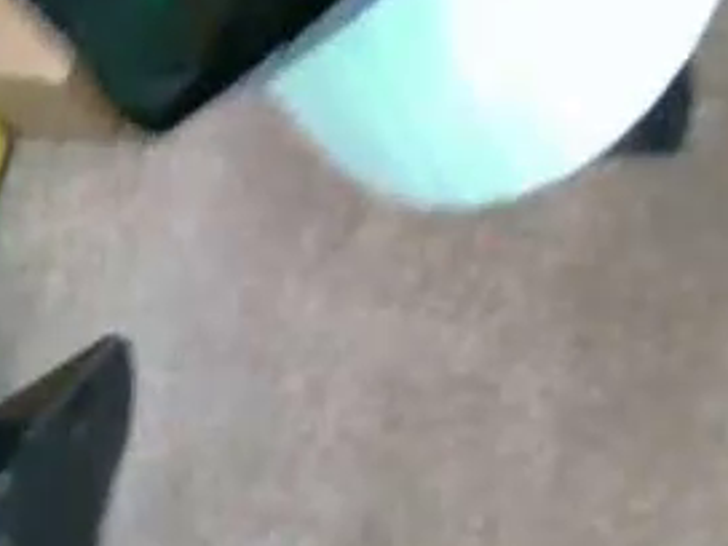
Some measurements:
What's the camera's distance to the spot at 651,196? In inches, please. It's about 18.9 inches away.
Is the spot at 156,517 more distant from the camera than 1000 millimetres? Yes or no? no
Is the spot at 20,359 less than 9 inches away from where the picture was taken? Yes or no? no
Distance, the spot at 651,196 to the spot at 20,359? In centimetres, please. I'd say 39.4 centimetres.
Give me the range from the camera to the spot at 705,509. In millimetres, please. 414 millimetres.
